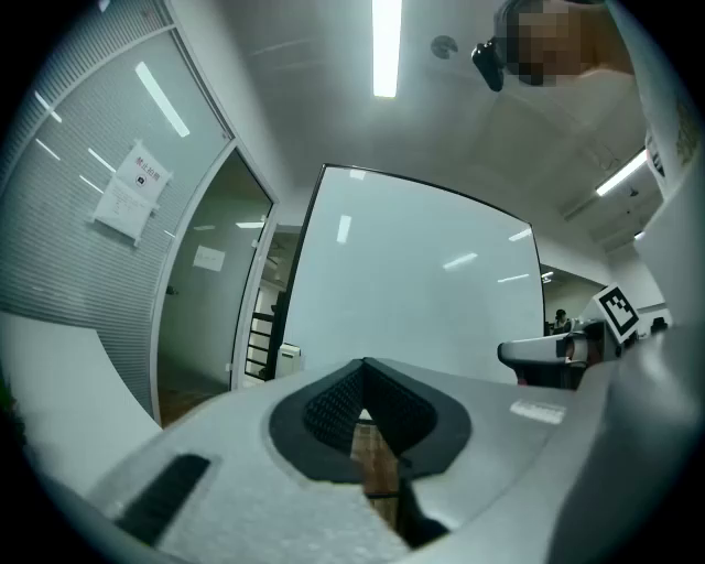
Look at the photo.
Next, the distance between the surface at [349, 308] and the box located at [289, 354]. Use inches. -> 9 in
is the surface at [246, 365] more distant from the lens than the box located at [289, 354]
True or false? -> true
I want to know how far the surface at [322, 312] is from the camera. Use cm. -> 50 cm
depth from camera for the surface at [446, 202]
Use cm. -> 63 cm
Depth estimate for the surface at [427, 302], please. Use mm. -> 529 mm
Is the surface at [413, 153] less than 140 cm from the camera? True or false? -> false
